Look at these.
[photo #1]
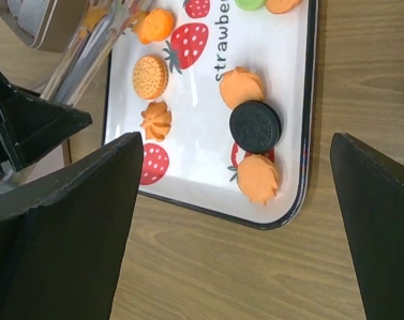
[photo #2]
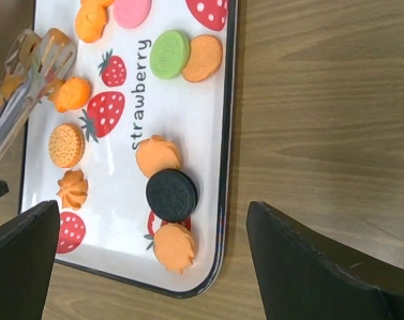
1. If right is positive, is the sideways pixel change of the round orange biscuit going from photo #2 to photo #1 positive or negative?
positive
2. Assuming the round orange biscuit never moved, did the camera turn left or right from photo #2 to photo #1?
left
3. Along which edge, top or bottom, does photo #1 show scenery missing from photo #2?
bottom
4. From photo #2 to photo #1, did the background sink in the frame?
no
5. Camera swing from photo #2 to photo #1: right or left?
left
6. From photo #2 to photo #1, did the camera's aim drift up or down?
down
